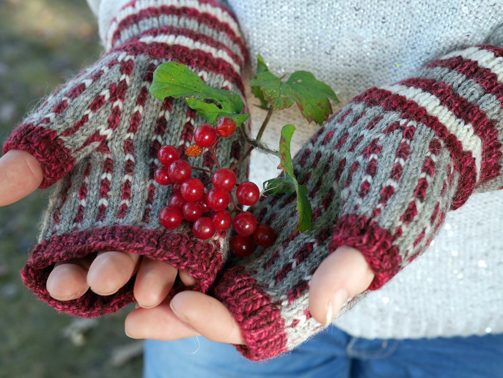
- Based on this photo, what's the distance between the serrated green leaf at (289, 171) and the cluster of red berries at (211, 198)? Use millimetres. Leave out the unit.
= 33
